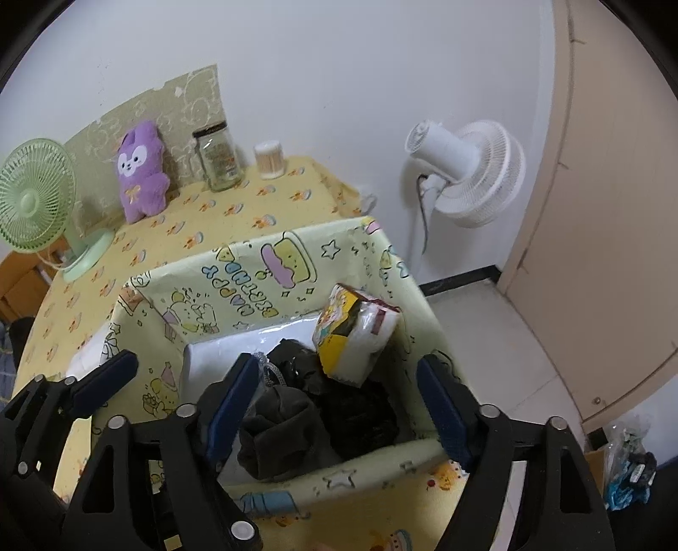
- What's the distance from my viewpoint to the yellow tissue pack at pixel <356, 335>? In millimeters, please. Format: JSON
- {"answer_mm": 136}
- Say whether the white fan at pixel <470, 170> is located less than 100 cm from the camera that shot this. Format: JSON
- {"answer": true}
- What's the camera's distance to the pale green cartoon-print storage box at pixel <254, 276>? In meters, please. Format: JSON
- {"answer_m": 0.181}
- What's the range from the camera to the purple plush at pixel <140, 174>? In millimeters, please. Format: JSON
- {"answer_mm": 394}
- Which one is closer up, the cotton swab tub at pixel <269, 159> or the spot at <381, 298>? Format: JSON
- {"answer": "spot at <381, 298>"}
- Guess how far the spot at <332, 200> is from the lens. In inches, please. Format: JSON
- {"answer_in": 15.7}
